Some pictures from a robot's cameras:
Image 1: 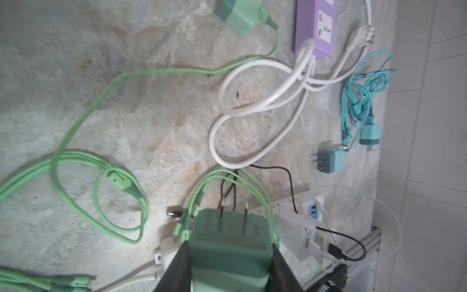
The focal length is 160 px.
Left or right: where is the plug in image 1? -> right
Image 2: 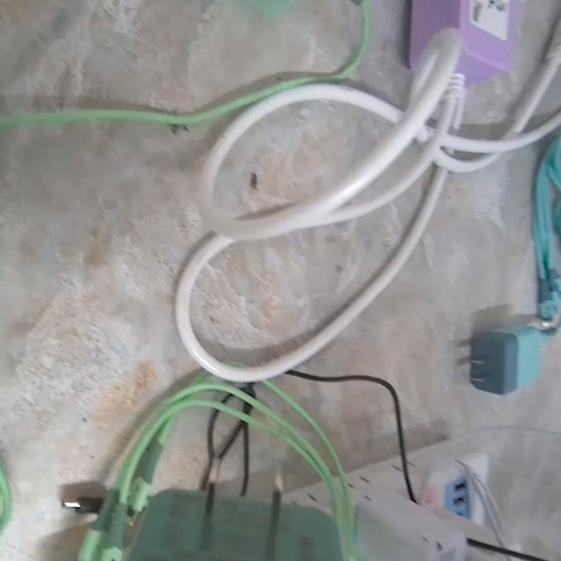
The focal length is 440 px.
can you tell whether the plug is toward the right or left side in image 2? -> right
